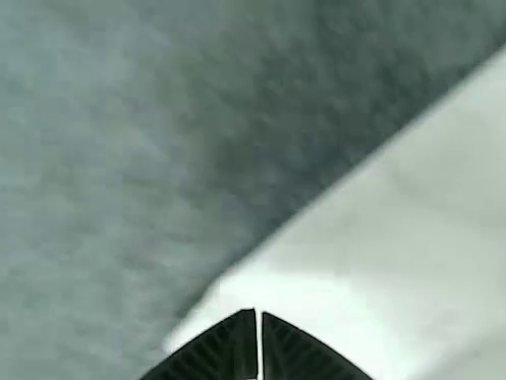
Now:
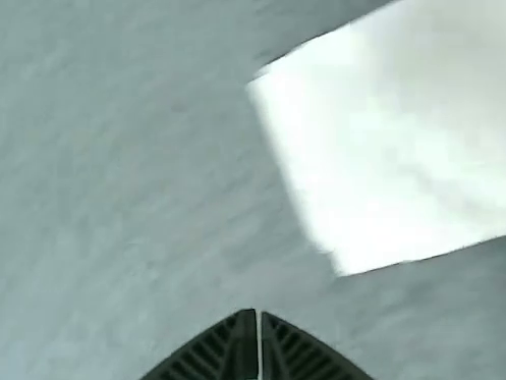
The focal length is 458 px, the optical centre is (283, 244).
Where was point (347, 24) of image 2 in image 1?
[277, 232]
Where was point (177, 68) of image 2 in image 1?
[55, 340]
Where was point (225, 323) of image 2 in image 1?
on the gripper
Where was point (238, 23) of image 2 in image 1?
[117, 262]
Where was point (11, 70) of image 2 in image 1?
out of view
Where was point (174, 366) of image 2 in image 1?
on the gripper
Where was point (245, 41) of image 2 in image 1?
[135, 284]
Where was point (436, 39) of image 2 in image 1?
[424, 225]
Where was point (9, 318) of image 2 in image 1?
out of view
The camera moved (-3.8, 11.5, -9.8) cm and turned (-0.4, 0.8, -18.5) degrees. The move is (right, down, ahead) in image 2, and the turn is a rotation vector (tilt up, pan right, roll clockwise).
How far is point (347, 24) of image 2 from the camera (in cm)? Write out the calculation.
In image 1: (277, 232)
Lens distortion: small
Corrected for the turn = (277, 232) rotated by (0.4, -0.8, 18.5) degrees = (275, 227)
Shift in y = 227 - 24 = 203 px
Pixels from centre = 227 - 244 = -17 px
Depth = (focal length × move down - pixels from centre × move ahead) / shift = (458 × 11.5 - (-17) × (-9.8)) / 203 = (5267 - 166.6) / 203 = 5100.4 / 203 = 25.1 cm
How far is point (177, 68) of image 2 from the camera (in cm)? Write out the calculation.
In image 1: (55, 340)
Lens distortion: small
Corrected for the turn = (55, 340) rotated by (0.4, -0.8, 18.5) degrees = (29, 259)
Shift in y = 259 - 68 = 191 px
Pixels from centre = 259 - 244 = 15 px
Depth = (focal length × move down - pixels from centre × move ahead) / shift = (458 × 11.5 - 15 × (-9.8)) / 191 = (5267 - (-147)) / 191 = 5414 / 191 = 28.3 cm
